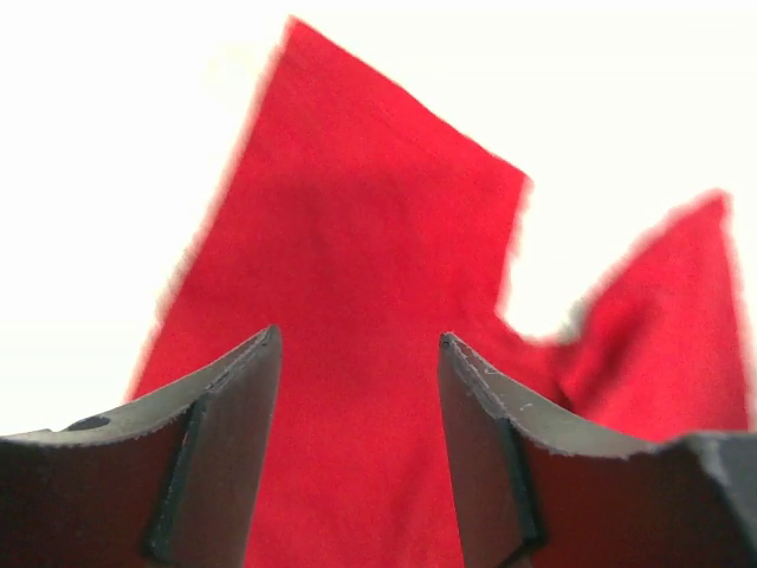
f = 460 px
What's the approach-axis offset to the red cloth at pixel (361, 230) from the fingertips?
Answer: about 0.120 meters
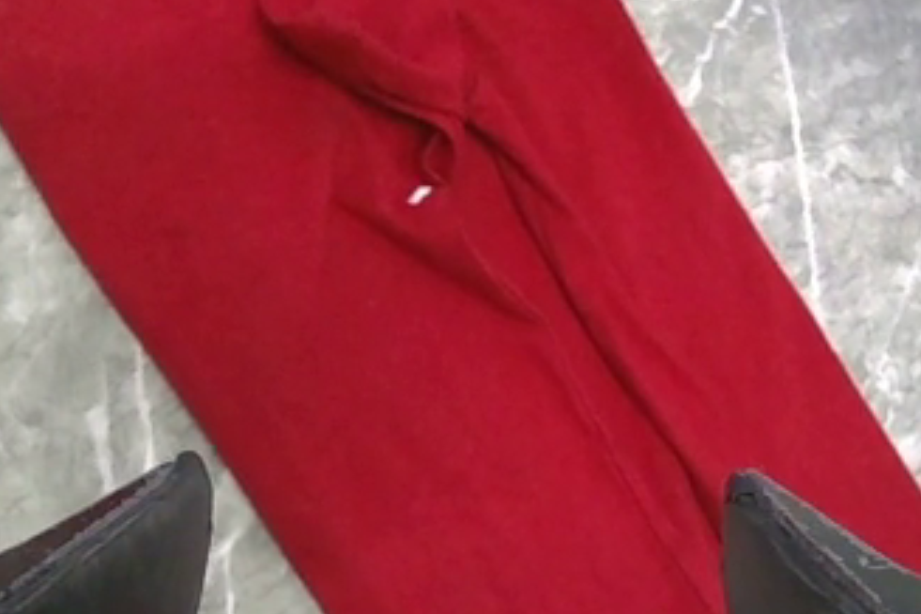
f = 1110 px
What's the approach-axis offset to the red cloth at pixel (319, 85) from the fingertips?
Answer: about 0.221 meters
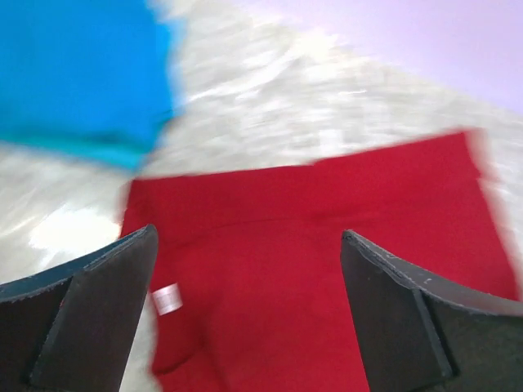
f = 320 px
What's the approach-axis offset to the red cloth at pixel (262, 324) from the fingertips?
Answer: about 0.045 meters
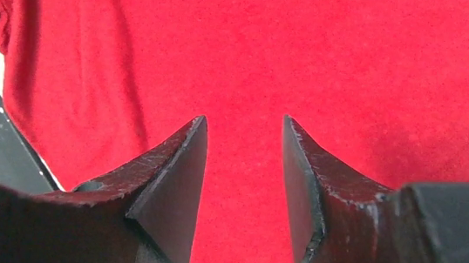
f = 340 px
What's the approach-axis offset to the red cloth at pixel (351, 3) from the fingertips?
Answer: about 0.136 meters
